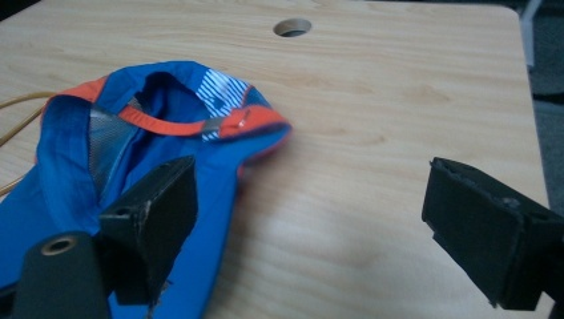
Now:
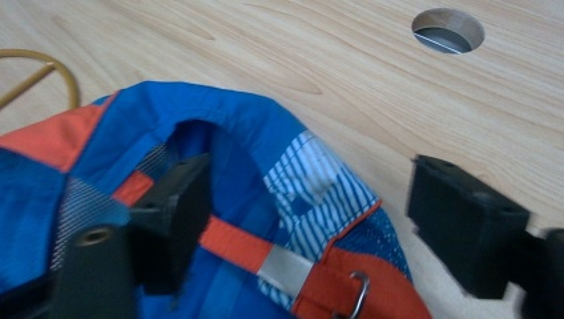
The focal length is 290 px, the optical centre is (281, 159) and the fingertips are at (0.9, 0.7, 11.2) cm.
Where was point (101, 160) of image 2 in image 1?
[110, 97]
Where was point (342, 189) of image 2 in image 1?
[233, 85]
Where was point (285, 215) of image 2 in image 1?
[212, 111]
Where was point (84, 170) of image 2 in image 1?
[103, 101]
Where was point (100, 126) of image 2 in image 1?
[106, 84]
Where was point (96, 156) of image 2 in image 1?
[107, 95]
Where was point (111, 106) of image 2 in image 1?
[109, 78]
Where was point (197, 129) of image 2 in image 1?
[159, 88]
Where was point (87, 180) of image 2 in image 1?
[104, 105]
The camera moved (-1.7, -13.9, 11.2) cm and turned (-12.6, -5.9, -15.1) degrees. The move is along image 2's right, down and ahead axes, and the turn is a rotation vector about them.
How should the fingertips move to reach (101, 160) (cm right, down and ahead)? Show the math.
In image 1: (110, 97)
Lens distortion: small
With the camera's turn undone = (110, 97) rotated by (12.6, 5.9, 15.1) degrees = (166, -10)
Parallax in y = -10 − 160 = -170 px
Pixels from centre = -10 − 159 = -169 px
Depth = (focal length × move down − pixels from centre × move ahead) / parallax = (290 × (-13.9) − (-169) × 11.2) / (-170) = (-4031 − (-1892.8)) / (-170) = -2138.2 / (-170) = 12.6 cm
Right of the camera = (x − centre x) × depth / focal length = (101 − 281) × 12.6 / 290 = -7.8 cm
Down from the camera = (y − centre y) × depth / focal length = (160 − 159) × 12.6 / 290 = 0.0 cm
From the fingertips = (right, down, depth) − fingertips = (-7.8, 0.0, 12.6) − (0.9, 0.7, 11.2) = (-8.7, -0.7, 1.4) cm
Between the fingers? no
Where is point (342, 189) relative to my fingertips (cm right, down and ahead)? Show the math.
In image 1: (233, 85)
Lens distortion: small
With the camera's turn undone = (233, 85) rotated by (12.6, 5.9, 15.1) degrees = (291, 6)
Parallax in y = 6 − 189 = -183 px
Pixels from centre = 6 − 159 = -153 px
Depth = (focal length × move down − pixels from centre × move ahead) / parallax = (290 × (-13.9) − (-153) × 11.2) / (-183) = (-4031 − (-1713.6)) / (-183) = -2317.4 / (-183) = 12.7 cm
Right of the camera = (x − centre x) × depth / focal length = (342 − 281) × 12.7 / 290 = 2.7 cm
Down from the camera = (y − centre y) × depth / focal length = (189 − 159) × 12.7 / 290 = 1.3 cm
From the fingertips = (right, down, depth) − fingertips = (2.7, 1.3, 12.7) − (0.9, 0.7, 11.2) = (1.8, 0.6, 1.5) cm
Between the fingers? maybe
